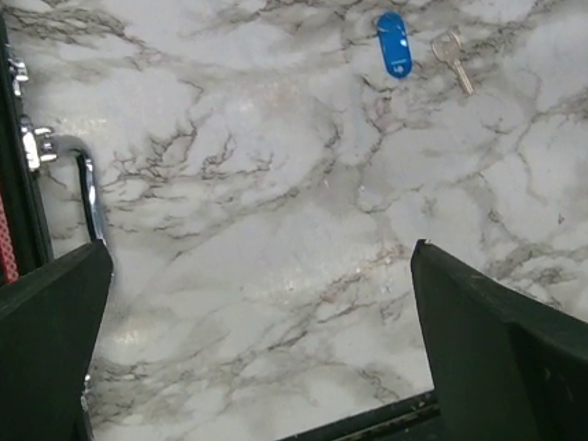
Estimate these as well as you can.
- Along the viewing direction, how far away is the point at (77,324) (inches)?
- 5.0 inches
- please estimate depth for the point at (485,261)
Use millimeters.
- 438 millimeters
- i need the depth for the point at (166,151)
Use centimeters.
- 34.9 centimeters
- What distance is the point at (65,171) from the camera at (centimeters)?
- 32.7 centimeters
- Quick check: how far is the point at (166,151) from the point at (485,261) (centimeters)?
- 26.5 centimeters
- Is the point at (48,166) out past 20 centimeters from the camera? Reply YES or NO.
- YES
